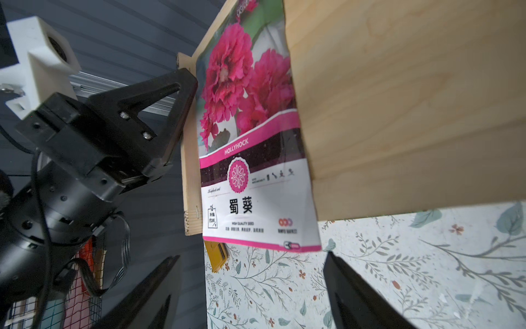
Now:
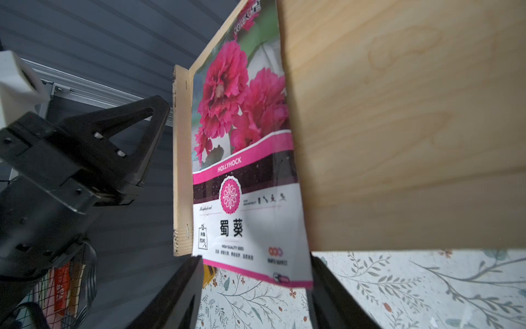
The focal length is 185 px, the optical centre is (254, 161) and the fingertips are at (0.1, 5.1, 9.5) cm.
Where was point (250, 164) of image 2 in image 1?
[258, 144]
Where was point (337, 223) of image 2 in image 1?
[340, 192]
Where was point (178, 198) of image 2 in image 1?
[187, 181]
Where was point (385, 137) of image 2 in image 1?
[384, 104]
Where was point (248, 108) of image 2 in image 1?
[254, 90]
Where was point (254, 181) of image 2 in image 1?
[262, 160]
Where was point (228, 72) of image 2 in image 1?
[232, 56]
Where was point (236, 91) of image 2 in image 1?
[241, 74]
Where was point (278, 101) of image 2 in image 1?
[284, 81]
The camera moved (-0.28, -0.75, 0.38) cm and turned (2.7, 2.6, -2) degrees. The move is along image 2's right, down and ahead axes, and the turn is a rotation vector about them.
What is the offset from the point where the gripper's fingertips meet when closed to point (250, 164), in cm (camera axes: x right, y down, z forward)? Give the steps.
In image 1: (258, 144)
Lens distortion: small, but non-square pixels can throw off triangulation
Depth by eye ≈ 11.8 cm
Right of the camera = (x − centre x) × depth / focal length = (250 − 254) × 11.8 / 185 = -0.3 cm
Down from the camera = (y − centre y) × depth / focal length = (164 − 161) × 11.8 / 185 = 0.2 cm
From the fingertips = (right, down, depth) − fingertips = (-0.3, 0.2, 11.8) − (0.1, 5.1, 9.5) = (-0.4, -4.9, 2.3) cm
Between the fingers? no
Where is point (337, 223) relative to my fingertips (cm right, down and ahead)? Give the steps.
In image 1: (340, 192)
Lens distortion: small
Without the rotation = (340, 192) rotated by (-2.7, -2.6, 2) degrees = (329, 203)
Parallax in y = 203 − 223 = -20 px
Pixels from centre = 203 − 161 = 42 px
Depth = (focal length × move down − pixels from centre × move ahead) / parallax = (185 × (-0.75) − 42 × 0.38) / (-20) = (-138.75 − 15.96) / (-20) = -154.71 / (-20) = 7.7 cm
Right of the camera ≈ 3.5 cm
Down from the camera ≈ 2.4 cm
From the fingertips = (right, down, depth) − fingertips = (3.5, 2.4, 7.7) − (0.1, 5.1, 9.5) = (3.4, -2.7, -1.8) cm
Between the fingers? no
